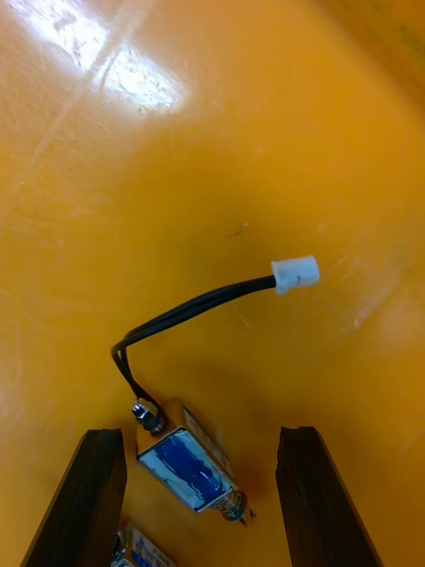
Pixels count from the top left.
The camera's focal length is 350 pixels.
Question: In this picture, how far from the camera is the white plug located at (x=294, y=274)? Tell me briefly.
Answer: The estimated depth of the white plug located at (x=294, y=274) from the camera is 10.2 centimetres.

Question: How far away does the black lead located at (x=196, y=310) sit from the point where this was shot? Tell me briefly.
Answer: The black lead located at (x=196, y=310) appears at a camera distance of 10.2 centimetres.

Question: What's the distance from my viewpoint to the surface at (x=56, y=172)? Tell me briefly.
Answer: The z-distance from the camera to the surface at (x=56, y=172) is 8.9 centimetres.

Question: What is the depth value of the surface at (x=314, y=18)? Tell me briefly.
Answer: In camera coordinates, the surface at (x=314, y=18) has a depth of 8.7 centimetres.

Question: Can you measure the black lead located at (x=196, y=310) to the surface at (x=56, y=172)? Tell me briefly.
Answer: Between the black lead located at (x=196, y=310) and the surface at (x=56, y=172), the distance is 5.3 centimetres.

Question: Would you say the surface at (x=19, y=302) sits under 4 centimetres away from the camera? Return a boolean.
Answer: False

